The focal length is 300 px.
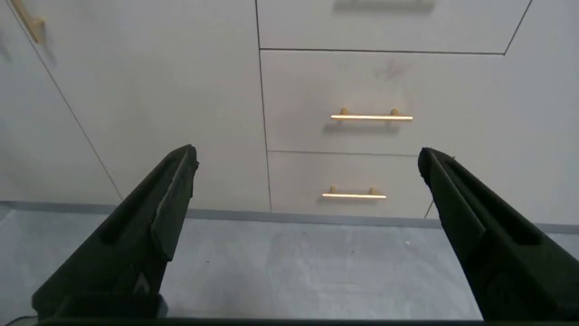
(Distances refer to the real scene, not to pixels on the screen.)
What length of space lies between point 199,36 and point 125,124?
0.273 meters

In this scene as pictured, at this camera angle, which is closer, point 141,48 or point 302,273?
point 141,48

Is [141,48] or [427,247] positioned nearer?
[141,48]

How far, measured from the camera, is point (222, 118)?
61.1cm

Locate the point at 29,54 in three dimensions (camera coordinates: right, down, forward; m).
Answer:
(-0.462, -0.192, 0.528)

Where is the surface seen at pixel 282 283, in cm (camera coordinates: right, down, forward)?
(-1.2, 29.3, 71.3)

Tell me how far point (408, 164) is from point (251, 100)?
383 mm

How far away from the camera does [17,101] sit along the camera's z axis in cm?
60.1

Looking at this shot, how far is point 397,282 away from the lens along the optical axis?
724mm

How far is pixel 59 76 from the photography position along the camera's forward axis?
55.6 cm

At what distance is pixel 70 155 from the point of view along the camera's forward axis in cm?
70.0

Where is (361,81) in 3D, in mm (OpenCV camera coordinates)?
(135, -146, 541)

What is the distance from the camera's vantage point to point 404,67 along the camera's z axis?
51.9cm

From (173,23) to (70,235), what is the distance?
0.687 m

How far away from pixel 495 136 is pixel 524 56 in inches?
6.91

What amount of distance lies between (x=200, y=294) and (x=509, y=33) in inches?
31.64

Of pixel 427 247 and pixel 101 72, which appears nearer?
pixel 101 72

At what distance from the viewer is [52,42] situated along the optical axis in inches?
20.11

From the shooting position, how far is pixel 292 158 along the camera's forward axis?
2.231 feet

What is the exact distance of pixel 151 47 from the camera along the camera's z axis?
20.14 inches

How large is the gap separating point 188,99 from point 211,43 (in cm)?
12.7
